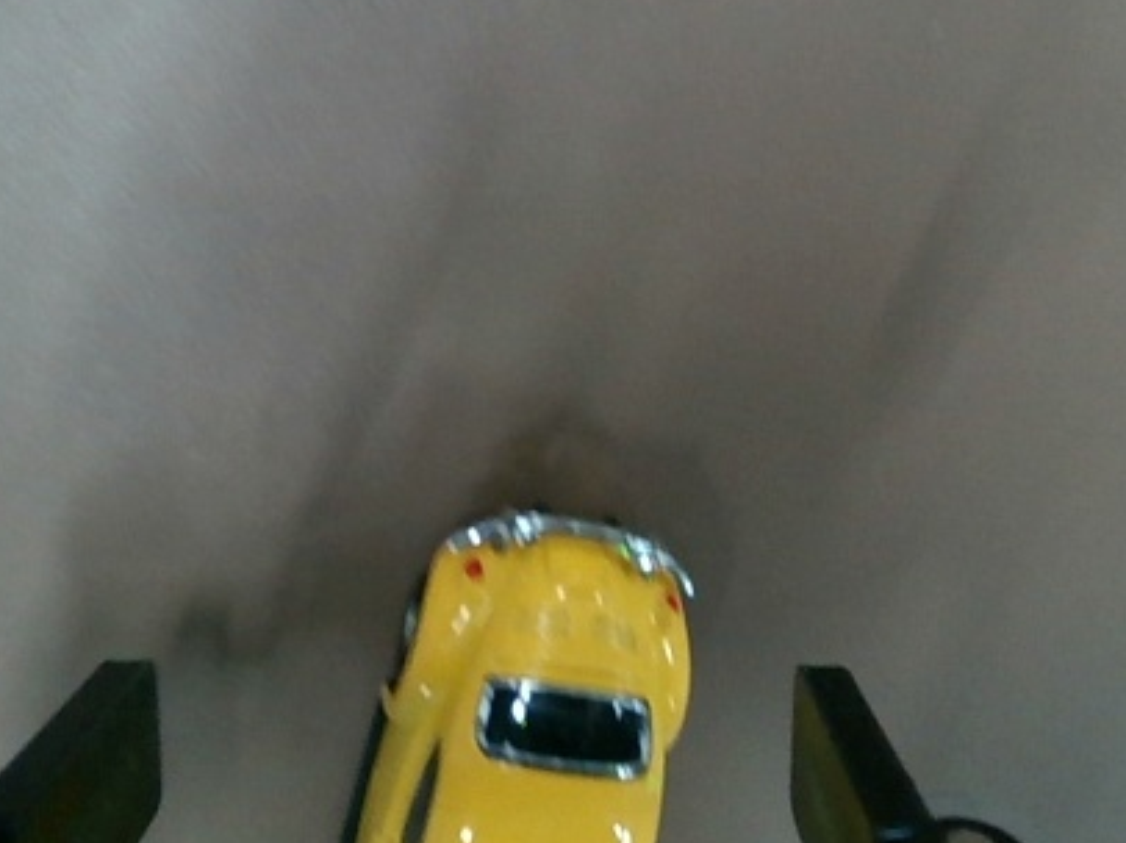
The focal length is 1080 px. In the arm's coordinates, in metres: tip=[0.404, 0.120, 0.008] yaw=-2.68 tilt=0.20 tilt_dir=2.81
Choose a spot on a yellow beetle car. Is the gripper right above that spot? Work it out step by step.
Yellow beetle car: at (539, 744)
Where the gripper would land: (479, 690)
Gap right in the picture ~ 0.006 m
Gap up in the picture ~ 0.008 m (measured in the arm's xy plane; from this camera angle, the point appears below the landing spot)
Picture right, in the arm's axes = (cos(yaw), sin(yaw)) = (cos(-2.68), sin(-2.68)) = (-0.895, -0.445)
Picture up, in the arm's axes = (-sin(yaw), cos(yaw)) = (0.445, -0.895)
Move = gap right * picture right + gap up * picture up = 0.006 * (-0.895, -0.445) + 0.008 * (0.445, -0.895) = (-0.002, -0.010) m
Target = tip + move = (0.404, 0.120) + (-0.002, -0.010) = (0.402, 0.110) m
Length of the move = sqrt((-0.002)**2 + (-0.010)**2) = 0.010 m
Lined up (within 0.02 m)? 0.010 < 0.02, so yes
